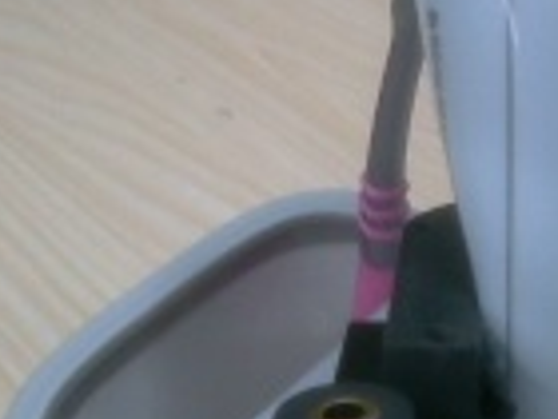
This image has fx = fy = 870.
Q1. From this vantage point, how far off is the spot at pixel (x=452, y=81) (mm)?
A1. 73 millimeters.

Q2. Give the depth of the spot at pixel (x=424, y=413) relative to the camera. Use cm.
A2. 7.4 centimeters.

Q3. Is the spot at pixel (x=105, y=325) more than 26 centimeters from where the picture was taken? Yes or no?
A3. No.

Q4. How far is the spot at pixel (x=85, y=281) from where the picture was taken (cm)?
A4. 31.5 centimeters.

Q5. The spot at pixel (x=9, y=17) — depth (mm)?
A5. 450 millimeters.

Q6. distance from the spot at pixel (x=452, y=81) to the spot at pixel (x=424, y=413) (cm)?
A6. 2.9 centimeters.

